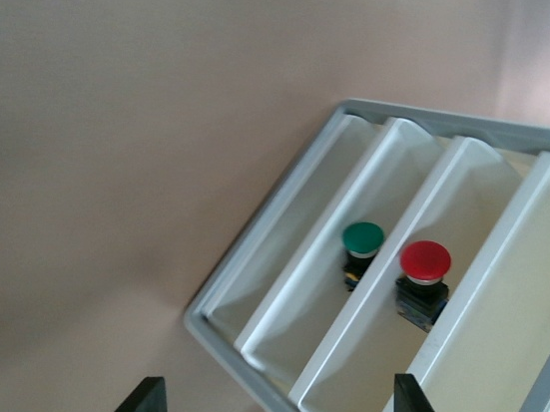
To look directly at the green-capped button at (364, 235), should a person sharing the camera's viewpoint turn right or left?
1) left
2) right
-> 2
Is the right half of the image free of the green-capped button at (364, 235)?
1) no
2) yes
-> 1
